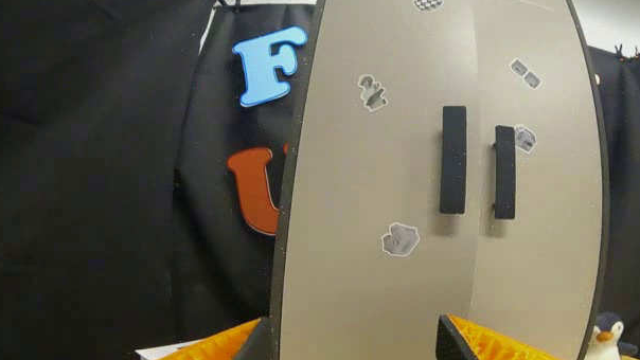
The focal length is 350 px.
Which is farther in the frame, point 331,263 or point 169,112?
point 169,112

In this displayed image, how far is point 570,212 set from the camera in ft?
1.278

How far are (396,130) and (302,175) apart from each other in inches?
5.56

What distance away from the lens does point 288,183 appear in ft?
1.510

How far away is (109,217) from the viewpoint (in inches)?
27.67

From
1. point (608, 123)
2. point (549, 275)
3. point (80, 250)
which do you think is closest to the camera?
point (549, 275)

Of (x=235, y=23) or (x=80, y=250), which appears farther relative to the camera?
(x=235, y=23)

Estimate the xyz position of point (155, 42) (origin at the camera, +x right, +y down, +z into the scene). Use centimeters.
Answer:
(-49.4, -44.5, 83.4)

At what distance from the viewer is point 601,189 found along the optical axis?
1.281 feet

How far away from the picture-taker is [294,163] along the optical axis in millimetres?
462

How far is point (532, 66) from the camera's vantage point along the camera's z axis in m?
0.420

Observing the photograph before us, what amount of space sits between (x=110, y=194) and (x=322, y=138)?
0.585m

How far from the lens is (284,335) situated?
424mm

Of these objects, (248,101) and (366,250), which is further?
(248,101)

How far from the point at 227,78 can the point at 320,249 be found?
0.881 metres

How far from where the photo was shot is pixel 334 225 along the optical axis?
41.9 centimetres

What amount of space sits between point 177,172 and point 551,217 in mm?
970

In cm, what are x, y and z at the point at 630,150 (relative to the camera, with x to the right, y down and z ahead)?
(112.7, -11.3, 84.4)

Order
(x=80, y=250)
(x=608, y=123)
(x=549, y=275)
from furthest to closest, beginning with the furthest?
(x=608, y=123) > (x=80, y=250) > (x=549, y=275)

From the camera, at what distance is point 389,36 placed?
1.421ft

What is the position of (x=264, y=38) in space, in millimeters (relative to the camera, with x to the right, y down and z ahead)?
(-209, -565, 1098)

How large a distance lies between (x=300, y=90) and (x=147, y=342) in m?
0.855

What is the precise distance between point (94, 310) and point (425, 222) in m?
0.759
